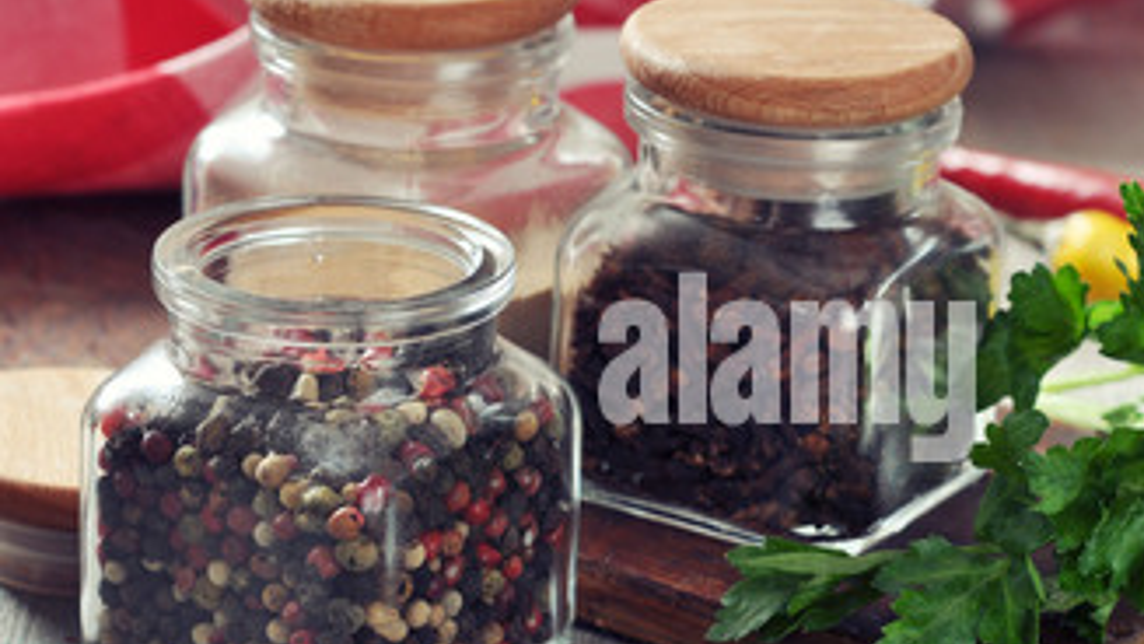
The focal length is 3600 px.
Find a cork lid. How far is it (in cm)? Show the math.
Pixel: (795, 54)
Opposite edges: (624, 43), (970, 64)
Size in pixels = sqrt((970 - 624)^2 + (64 - 43)^2) = 347 px
Real size ≈ 5.7 cm
Depth = focal length * real size / size in pixels = 3600 * 5.7 / 347 = 59.1 cm
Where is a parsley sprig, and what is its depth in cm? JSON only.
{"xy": [1117, 495], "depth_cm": 57.5}
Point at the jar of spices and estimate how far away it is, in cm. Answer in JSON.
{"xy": [778, 271], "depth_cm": 59.1}
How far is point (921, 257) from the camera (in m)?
0.60
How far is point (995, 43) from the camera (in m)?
0.90
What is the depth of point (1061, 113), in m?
0.85
